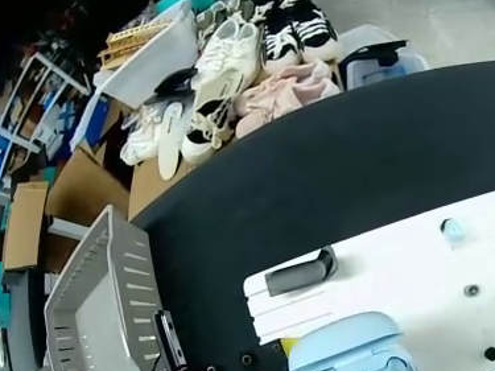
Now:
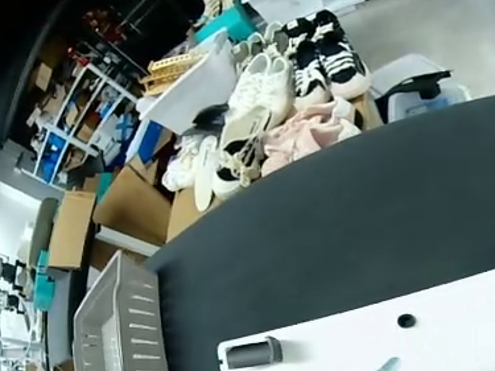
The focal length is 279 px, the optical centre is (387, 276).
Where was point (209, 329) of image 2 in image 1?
[225, 270]
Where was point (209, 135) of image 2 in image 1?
[173, 101]
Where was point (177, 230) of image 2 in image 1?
[140, 203]
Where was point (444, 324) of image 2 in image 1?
[471, 229]
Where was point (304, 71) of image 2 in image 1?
[276, 36]
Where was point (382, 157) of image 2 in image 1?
[398, 102]
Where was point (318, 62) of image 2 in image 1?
[291, 28]
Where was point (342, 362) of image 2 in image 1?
[389, 271]
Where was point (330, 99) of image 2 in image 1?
[302, 62]
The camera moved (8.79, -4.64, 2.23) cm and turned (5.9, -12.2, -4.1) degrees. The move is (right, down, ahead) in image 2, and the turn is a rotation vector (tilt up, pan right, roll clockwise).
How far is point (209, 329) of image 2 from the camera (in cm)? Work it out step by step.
Same point in image 1: (225, 270)
Lens distortion: too large to triangulate
Depth by eye ≈ 26.4 cm
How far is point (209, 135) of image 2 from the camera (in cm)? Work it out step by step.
Same point in image 1: (173, 101)
Lens distortion: too large to triangulate
Depth by eye ≈ 63.4 cm
